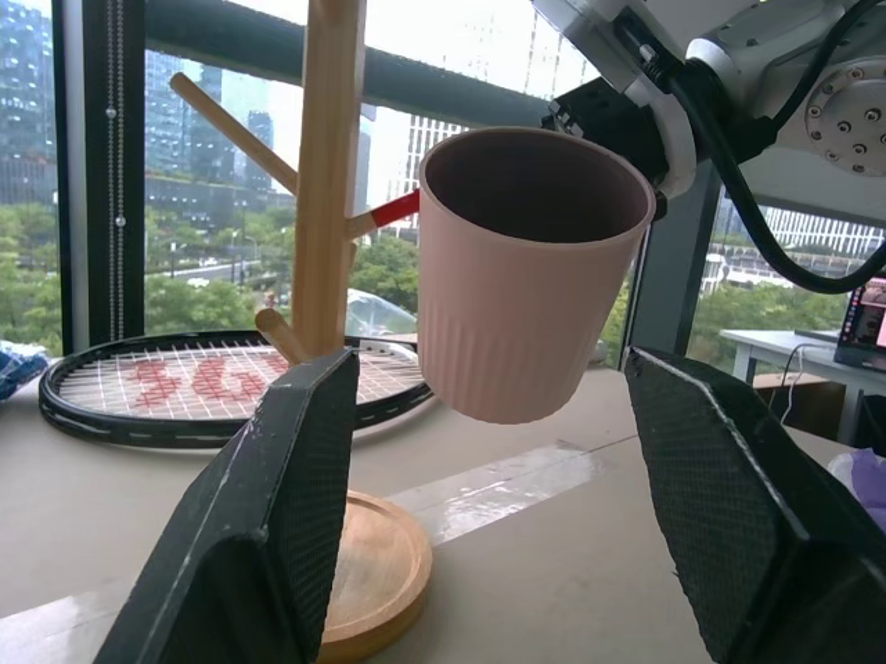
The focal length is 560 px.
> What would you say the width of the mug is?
I'd estimate 0.066 meters.
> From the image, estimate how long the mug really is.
Roughly 0.109 meters at its longest.
